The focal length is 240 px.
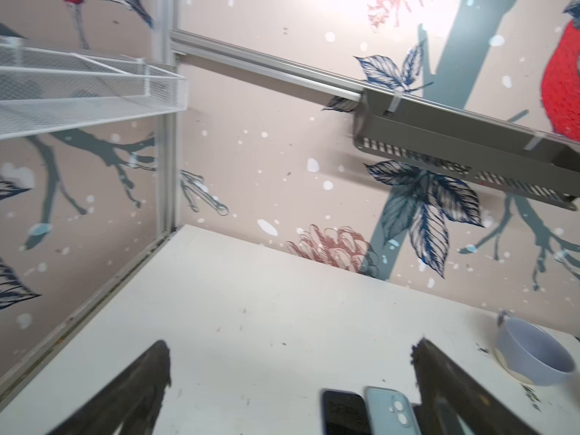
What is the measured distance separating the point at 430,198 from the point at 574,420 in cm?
45.9

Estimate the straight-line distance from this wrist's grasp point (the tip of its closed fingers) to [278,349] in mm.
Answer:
389

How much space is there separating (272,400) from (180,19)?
2.208 feet

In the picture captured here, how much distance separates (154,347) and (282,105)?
539mm

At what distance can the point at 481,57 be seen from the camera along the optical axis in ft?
1.543

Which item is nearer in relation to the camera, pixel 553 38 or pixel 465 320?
pixel 553 38

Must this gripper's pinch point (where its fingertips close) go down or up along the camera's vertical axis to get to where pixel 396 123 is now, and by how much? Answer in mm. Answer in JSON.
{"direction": "up", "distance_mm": 186}

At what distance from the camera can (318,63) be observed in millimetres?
503

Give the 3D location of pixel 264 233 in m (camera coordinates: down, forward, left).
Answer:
(0.041, 0.684, 0.070)

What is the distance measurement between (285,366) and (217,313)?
157mm

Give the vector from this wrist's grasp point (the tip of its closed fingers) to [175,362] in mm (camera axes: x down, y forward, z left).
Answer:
(162, 290, 177)

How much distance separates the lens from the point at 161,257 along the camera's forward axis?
22.08 inches

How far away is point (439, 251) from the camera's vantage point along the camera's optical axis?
65.0 centimetres

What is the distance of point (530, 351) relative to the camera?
538 mm

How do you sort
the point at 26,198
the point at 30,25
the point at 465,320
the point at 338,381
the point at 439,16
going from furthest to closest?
the point at 465,320 → the point at 439,16 → the point at 338,381 → the point at 26,198 → the point at 30,25

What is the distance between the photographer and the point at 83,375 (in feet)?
1.131

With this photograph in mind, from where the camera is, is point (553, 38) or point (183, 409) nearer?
point (183, 409)

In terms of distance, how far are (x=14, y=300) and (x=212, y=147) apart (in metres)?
0.422

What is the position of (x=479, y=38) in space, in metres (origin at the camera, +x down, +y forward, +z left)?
(-0.320, 0.459, -0.362)

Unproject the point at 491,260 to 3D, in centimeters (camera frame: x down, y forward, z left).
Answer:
(10.6, 64.3, -52.8)

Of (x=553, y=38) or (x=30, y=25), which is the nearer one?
(x=30, y=25)

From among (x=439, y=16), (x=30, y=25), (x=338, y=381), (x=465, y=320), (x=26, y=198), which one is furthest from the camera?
(x=465, y=320)

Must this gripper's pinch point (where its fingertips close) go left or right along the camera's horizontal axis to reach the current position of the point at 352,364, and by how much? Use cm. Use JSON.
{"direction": "right", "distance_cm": 11.5}

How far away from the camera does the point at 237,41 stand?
0.496 meters

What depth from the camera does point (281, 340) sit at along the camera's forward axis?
459mm

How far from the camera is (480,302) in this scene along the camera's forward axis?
694 millimetres

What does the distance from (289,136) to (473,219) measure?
492 mm
